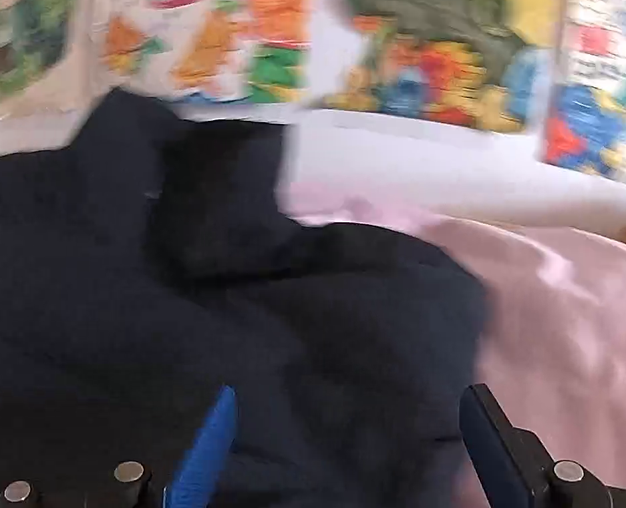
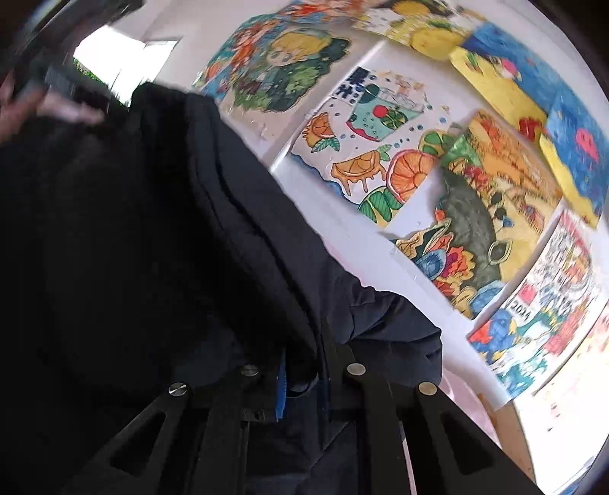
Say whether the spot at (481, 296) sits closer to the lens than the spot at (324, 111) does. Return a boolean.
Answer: True
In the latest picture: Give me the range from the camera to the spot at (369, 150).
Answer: I'd estimate 392 millimeters.
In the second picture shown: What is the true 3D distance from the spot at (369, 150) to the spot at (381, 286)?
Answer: About 265 millimeters, straight-line.
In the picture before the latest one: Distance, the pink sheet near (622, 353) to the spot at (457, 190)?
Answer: It comes to 289 millimeters.
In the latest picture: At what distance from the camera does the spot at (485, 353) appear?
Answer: The depth is 338 millimeters.
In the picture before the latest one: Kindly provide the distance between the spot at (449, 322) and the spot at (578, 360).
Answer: approx 94 millimeters
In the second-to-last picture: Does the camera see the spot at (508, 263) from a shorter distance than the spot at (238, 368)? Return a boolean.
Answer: False
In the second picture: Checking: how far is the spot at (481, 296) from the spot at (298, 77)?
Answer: Best guess: 611 millimeters.
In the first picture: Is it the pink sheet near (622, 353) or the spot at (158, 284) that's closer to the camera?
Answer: The pink sheet near (622, 353) is the nearer one.
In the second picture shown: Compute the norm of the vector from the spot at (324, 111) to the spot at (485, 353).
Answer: approx 604 millimeters
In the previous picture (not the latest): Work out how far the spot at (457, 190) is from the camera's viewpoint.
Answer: Roughly 454 millimeters from the viewpoint.
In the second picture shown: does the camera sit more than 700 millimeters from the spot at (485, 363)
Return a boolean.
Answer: False
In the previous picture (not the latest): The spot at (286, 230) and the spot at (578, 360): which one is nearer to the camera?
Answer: The nearer one is the spot at (578, 360).
